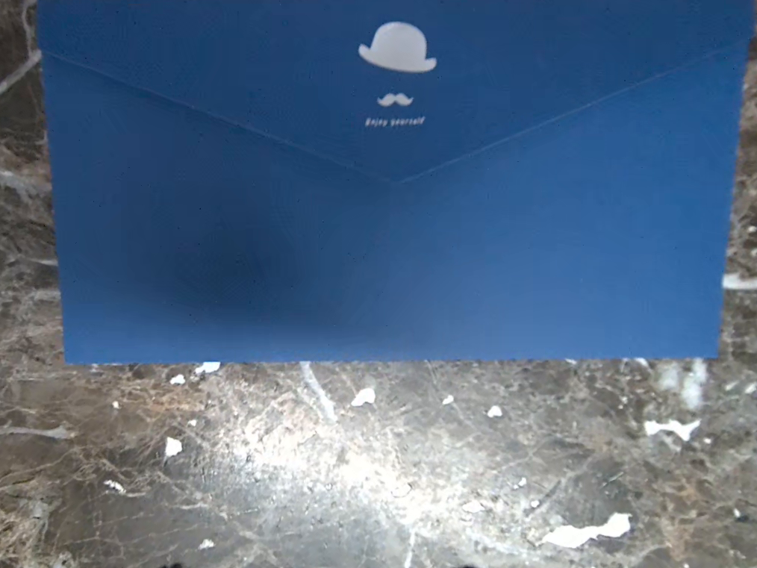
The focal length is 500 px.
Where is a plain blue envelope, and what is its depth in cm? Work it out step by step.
Position in the image: (354, 174)
Endpoints: (53, 179), (733, 170)
Apparent size = √((733 − 53)² + (179 − 170)²) = 680 px
Actual size ≈ 21.9 cm
Distance from the camera = focal length × actual size ÷ apparent size = 500 × 21.9 ÷ 680 = 16.1 cm
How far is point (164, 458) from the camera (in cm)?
17.9
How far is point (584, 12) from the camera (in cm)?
15.4
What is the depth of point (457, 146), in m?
0.155
